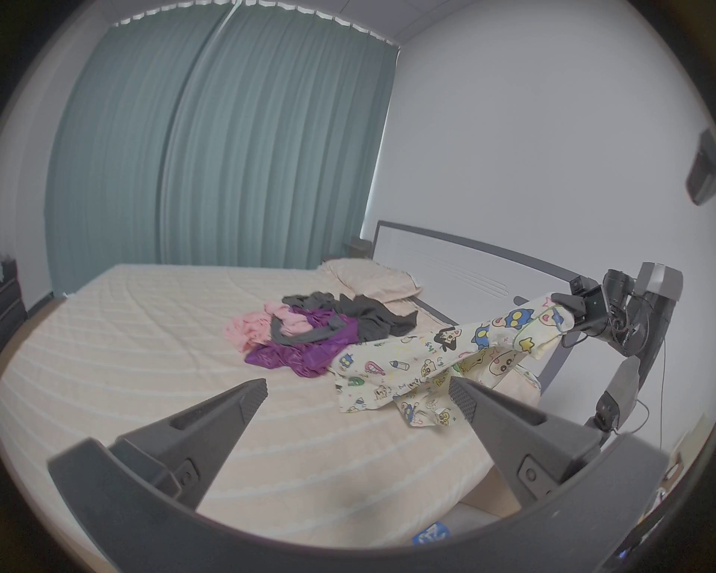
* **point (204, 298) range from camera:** 72.5cm
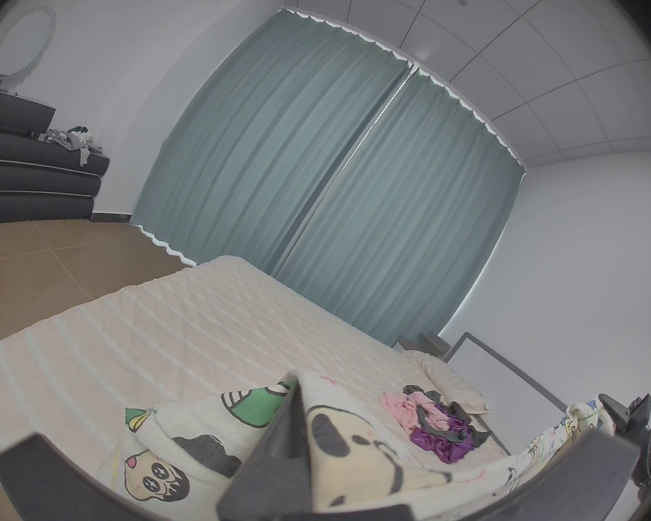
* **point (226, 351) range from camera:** 48.6cm
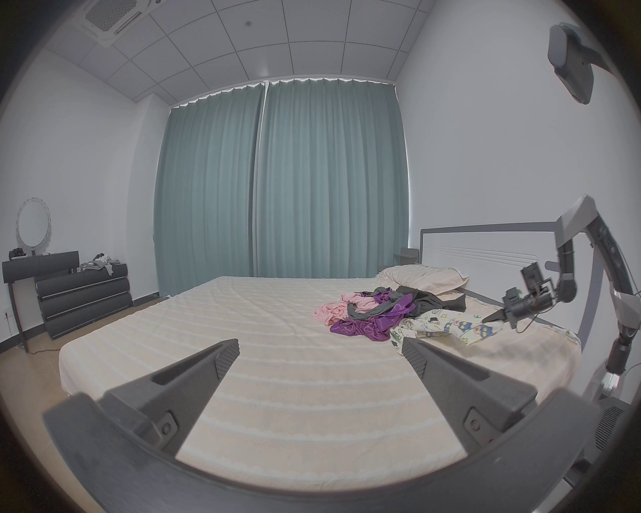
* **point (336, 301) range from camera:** 95.5cm
